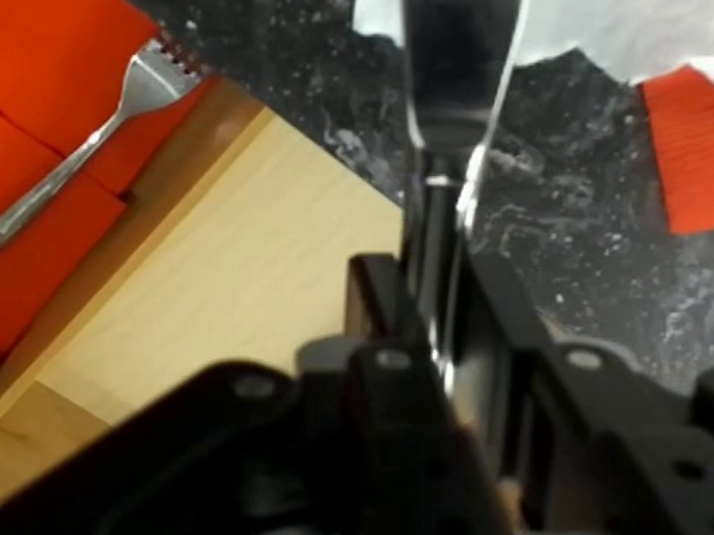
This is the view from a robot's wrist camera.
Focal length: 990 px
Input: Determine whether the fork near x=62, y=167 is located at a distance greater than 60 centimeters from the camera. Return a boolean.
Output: False
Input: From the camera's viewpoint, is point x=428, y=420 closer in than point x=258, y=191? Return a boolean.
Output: True
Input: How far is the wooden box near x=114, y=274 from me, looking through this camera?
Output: That's 38.8 centimeters.
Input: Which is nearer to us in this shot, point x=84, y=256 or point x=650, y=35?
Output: The closer one is point x=650, y=35.
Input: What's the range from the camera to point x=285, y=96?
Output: About 24.5 centimeters.
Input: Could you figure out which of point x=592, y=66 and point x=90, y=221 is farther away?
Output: It would be point x=90, y=221.
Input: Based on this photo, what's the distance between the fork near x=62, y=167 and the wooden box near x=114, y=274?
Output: Somewhere around 6.1 centimeters.
